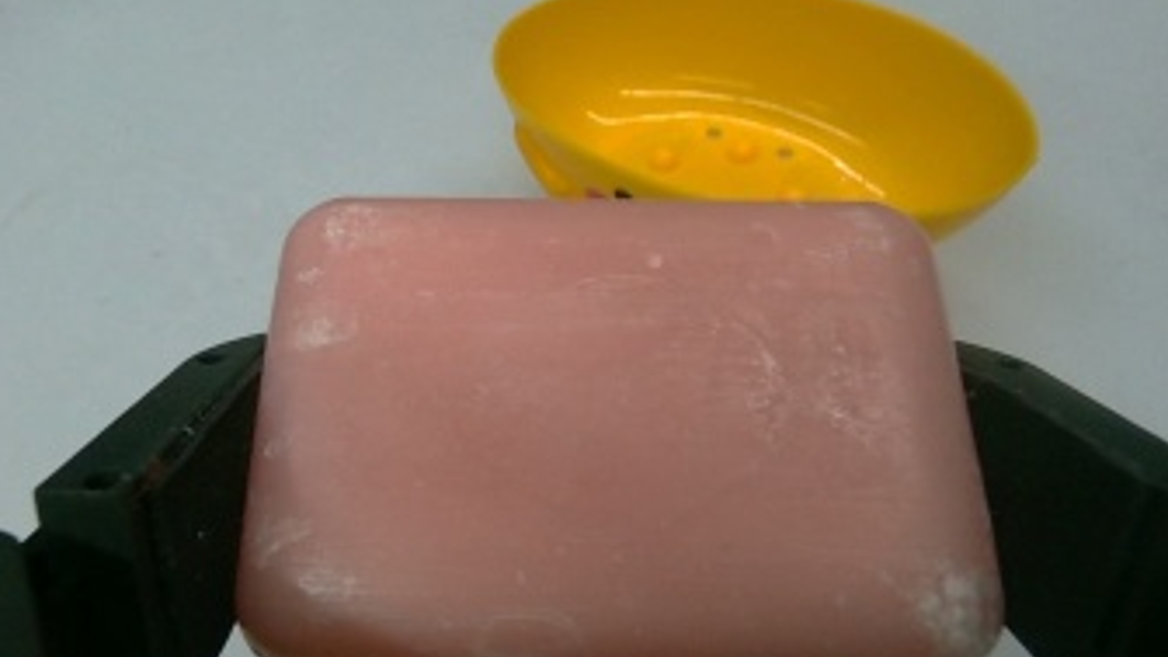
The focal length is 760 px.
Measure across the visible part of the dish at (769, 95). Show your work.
True size ≈ 12.1 cm
Edges: (496, 69), (1035, 126)
Apparent size = √((1035 − 496)² + (126 − 69)²) = 542 px
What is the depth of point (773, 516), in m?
0.071
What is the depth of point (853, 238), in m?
0.081
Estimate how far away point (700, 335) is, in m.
0.077
